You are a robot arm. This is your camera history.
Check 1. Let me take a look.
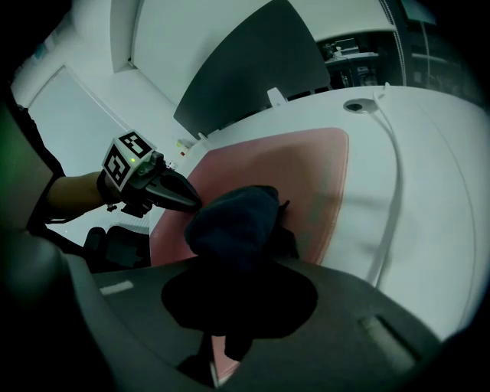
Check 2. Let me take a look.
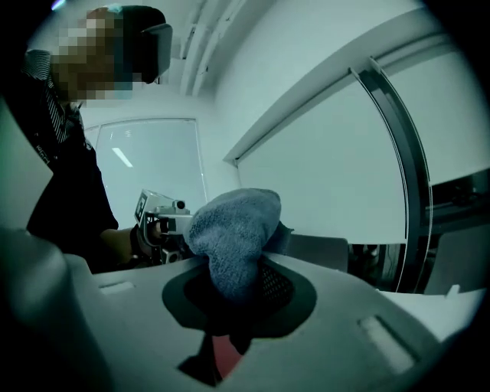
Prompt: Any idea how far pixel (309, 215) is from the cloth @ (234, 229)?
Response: Approx. 72.6cm.

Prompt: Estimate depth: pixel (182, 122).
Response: Approx. 108.4cm.

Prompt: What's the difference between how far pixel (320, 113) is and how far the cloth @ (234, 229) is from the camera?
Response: Approx. 39.6cm.

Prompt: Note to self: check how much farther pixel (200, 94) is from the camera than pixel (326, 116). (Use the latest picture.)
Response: Approx. 75.0cm.

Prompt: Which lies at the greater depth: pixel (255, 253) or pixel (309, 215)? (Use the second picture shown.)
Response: Pixel (309, 215).

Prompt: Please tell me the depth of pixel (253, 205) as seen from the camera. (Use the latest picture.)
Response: Approx. 9.7cm.

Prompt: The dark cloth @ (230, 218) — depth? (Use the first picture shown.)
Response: Approx. 8.4cm.

